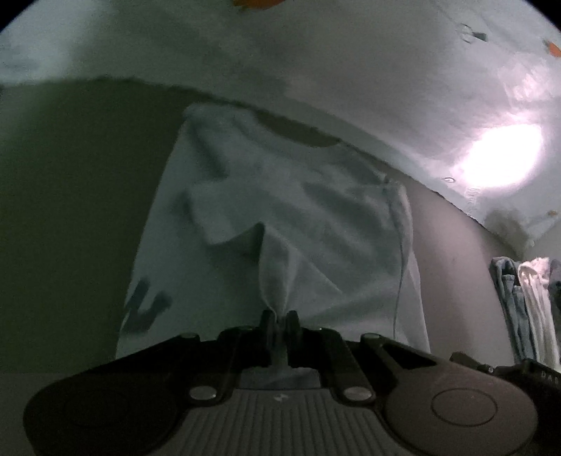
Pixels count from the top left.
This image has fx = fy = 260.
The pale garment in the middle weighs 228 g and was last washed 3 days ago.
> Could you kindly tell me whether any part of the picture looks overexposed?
Yes, a bright glare at upper right
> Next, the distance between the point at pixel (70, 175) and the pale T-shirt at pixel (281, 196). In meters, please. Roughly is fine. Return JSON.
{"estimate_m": 0.20}
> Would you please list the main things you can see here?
Pale garment, dark gripper, brownish surface, folded cloths
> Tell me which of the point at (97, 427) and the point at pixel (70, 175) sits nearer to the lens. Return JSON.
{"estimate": "point at (97, 427)"}
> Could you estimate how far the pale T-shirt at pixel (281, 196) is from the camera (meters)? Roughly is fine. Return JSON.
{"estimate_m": 0.21}
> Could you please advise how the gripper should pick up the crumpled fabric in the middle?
Pinch a raised fold gently
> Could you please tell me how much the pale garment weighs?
228 g
